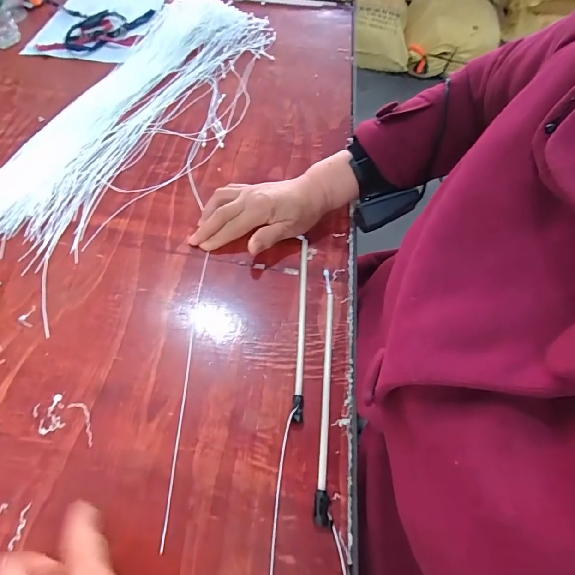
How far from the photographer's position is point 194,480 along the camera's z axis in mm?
314

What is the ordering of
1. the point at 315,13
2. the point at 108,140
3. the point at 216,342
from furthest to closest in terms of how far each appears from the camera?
the point at 315,13 → the point at 108,140 → the point at 216,342

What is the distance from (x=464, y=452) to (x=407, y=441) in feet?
0.10

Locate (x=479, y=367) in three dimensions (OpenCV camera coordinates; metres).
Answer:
(0.085, 0.034, 0.183)

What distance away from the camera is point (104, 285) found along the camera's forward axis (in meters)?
0.38

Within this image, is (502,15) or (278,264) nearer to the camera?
(278,264)

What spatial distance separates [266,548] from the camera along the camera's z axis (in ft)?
0.99

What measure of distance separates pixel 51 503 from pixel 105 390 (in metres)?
0.09

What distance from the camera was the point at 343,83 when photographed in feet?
1.95

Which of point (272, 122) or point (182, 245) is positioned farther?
point (272, 122)

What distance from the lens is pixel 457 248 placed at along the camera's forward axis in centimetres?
21.7

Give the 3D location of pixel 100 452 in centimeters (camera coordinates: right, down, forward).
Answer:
(-16.2, 13.9, 30.7)

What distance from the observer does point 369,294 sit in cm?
42.3

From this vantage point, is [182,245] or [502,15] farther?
[502,15]

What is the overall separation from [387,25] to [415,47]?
17.6cm

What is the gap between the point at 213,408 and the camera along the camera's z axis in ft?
1.12

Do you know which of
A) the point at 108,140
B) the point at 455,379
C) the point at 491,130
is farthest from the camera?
the point at 108,140

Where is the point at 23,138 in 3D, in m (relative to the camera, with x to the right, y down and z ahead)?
(-0.389, -0.219, 0.459)

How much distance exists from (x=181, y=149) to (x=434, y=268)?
1.320 feet

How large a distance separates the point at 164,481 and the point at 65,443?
93 millimetres

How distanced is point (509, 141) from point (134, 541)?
370 mm

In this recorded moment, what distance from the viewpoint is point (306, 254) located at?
1.398 feet

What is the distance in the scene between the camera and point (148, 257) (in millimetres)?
400
